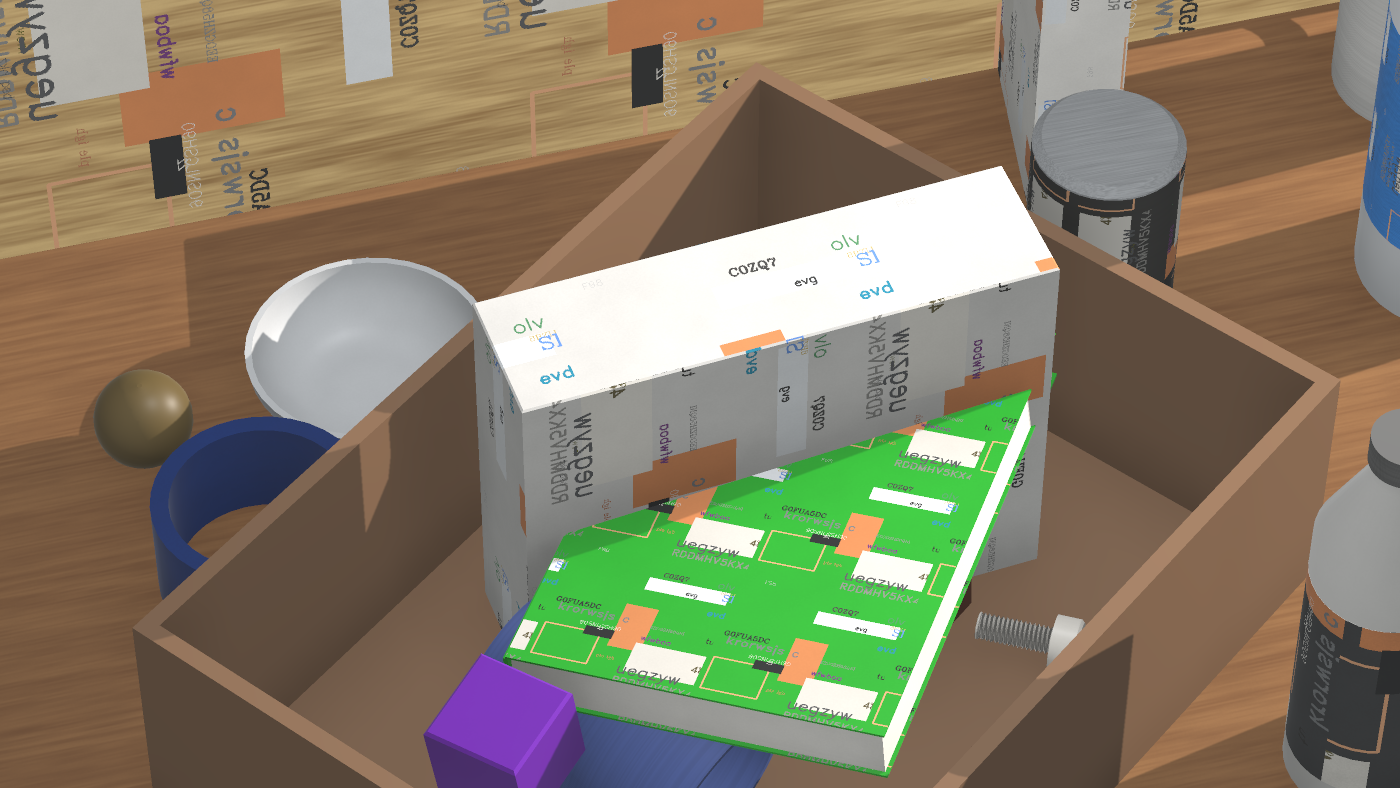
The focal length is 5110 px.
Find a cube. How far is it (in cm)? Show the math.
Location: (504, 731)
Edge pixels: (433, 721), (578, 721)
Size in the image = 578 − 433 = 145 px
Real size ≈ 5.7 cm
Depth = focal length × real size ÷ size in the image = 5110 × 5.7 ÷ 145 = 200.9 cm
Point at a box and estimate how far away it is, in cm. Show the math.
Location: (759, 365)
Edge pixels: (478, 428), (1051, 364)
Size in the image = √((1051 − 478)² + (428 − 364)²) = 577 px
Real size ≈ 23.4 cm
Depth = focal length × real size ÷ size in the image = 5110 × 23.4 ÷ 577 = 207.2 cm
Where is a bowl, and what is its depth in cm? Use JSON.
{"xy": [349, 337], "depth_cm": 225.1}
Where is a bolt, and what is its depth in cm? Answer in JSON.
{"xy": [1029, 633], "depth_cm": 212.5}
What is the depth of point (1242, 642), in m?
2.139
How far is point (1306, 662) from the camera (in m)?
2.041
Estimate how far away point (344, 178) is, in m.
2.656
